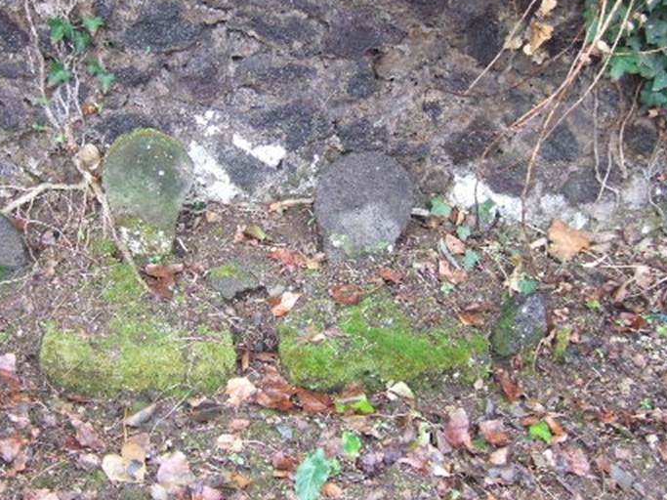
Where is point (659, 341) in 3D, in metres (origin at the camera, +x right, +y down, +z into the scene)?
(1.23, 0.34, 3.37)

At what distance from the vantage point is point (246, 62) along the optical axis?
334 cm

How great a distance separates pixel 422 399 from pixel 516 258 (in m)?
0.84

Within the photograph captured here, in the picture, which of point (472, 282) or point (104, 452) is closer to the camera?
point (104, 452)

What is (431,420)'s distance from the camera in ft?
9.82

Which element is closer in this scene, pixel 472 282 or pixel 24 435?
pixel 24 435

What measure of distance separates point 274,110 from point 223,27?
15.1 inches

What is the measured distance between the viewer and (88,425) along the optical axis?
2804 millimetres

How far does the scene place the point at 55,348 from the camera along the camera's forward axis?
2918 mm

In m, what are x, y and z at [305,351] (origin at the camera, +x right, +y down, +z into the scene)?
(-0.10, 0.35, 3.03)

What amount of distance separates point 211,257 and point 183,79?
2.28ft

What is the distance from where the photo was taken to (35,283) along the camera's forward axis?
315 centimetres

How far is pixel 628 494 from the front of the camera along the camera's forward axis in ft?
9.39

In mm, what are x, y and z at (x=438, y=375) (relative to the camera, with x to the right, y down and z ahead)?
(370, 441, 3107)

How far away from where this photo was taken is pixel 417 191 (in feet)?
12.0

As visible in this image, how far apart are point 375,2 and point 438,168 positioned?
0.74 m

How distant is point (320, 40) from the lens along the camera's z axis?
11.0 feet

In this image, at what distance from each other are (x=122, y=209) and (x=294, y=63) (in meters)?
0.87

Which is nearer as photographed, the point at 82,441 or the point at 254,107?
the point at 82,441

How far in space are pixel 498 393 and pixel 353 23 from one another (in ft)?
4.86

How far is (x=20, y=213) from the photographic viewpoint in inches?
131
